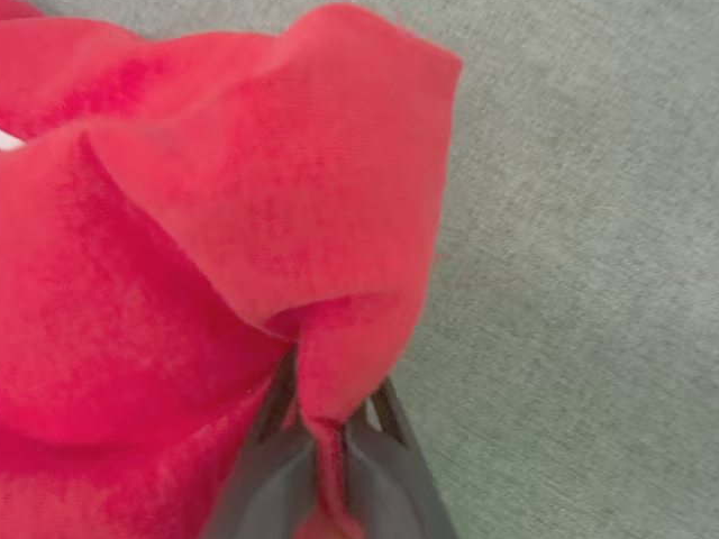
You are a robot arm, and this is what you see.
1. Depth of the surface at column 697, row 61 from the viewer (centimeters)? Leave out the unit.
17
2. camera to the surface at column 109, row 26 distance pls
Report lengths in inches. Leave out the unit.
6
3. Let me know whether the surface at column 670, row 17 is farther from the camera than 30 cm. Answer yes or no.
no
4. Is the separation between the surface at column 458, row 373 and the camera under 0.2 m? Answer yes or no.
yes
